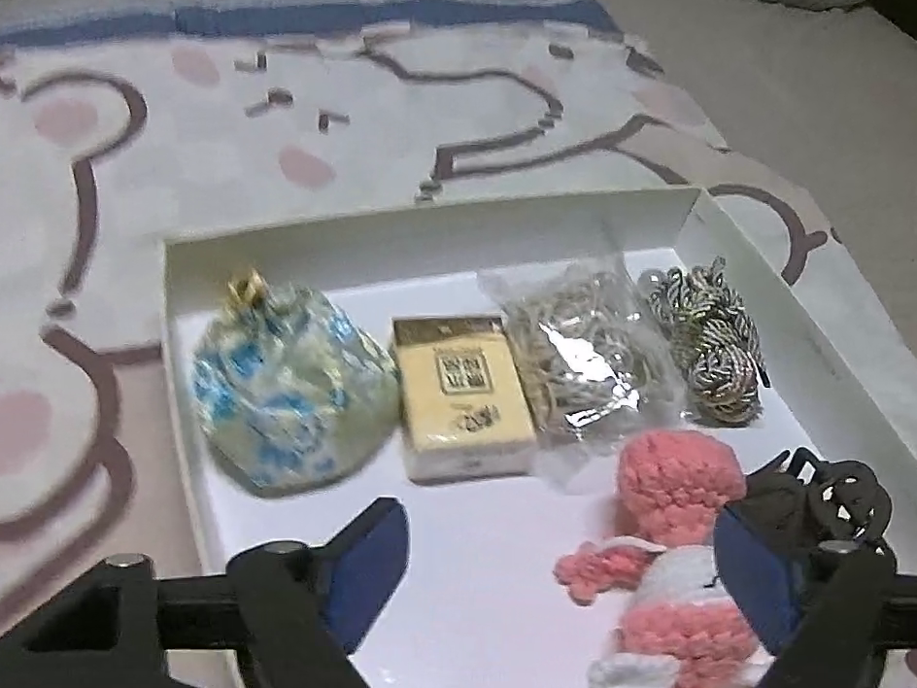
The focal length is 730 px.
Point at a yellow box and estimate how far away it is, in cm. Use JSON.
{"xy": [462, 409], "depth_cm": 30.6}
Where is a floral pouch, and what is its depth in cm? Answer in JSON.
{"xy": [288, 399], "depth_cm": 28.0}
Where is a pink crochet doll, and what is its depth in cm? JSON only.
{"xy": [676, 560], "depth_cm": 27.1}
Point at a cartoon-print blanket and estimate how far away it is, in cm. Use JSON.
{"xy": [79, 152], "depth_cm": 35.9}
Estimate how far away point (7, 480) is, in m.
0.236
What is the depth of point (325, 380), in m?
0.293
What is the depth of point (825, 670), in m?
0.069
